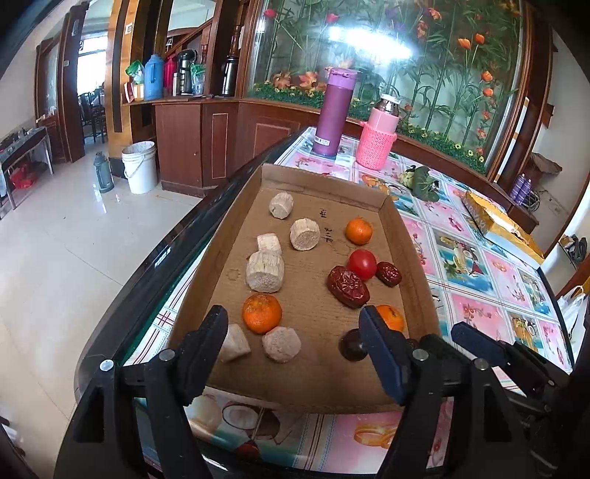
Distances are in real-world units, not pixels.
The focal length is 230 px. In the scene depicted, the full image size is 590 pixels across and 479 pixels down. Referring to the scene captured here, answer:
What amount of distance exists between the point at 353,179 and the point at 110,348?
465 mm

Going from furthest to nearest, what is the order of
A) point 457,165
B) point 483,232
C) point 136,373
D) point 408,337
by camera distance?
point 457,165 → point 483,232 → point 408,337 → point 136,373

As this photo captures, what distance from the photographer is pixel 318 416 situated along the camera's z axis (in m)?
0.132

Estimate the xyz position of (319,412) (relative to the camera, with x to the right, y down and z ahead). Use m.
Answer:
(0.015, 0.094, 0.104)

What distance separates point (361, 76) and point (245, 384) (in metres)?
1.503

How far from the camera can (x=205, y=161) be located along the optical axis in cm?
139.2

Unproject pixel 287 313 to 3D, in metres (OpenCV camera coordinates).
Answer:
(-0.006, 0.056, 0.191)

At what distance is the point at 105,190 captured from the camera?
4.760 ft

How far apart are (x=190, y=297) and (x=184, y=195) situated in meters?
1.657

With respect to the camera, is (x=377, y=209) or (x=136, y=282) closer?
(x=136, y=282)

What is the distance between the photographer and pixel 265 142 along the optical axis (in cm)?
136.0

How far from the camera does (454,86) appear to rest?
876mm

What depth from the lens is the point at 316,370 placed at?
157mm

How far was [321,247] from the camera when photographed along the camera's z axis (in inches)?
10.23

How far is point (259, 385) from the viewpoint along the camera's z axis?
0.142 metres

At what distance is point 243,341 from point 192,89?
1.746m
